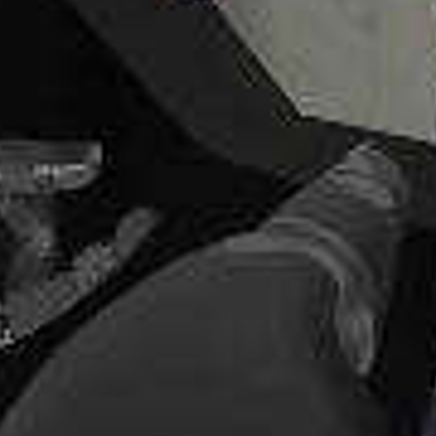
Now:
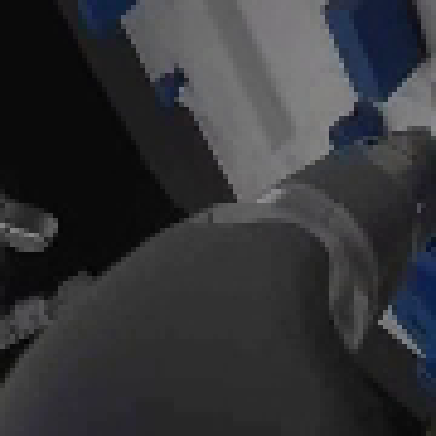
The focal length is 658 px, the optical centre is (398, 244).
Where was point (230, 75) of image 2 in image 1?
out of view
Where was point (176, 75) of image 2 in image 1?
out of view
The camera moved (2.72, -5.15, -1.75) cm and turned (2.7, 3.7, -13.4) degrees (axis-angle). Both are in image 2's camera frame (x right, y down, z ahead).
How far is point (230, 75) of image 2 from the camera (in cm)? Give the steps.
In image 1: out of view, so can't triangulate
Estimated depth ≈ 27.6 cm
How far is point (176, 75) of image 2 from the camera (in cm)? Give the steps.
In image 1: out of view, so can't triangulate
Estimated depth ≈ 32.2 cm
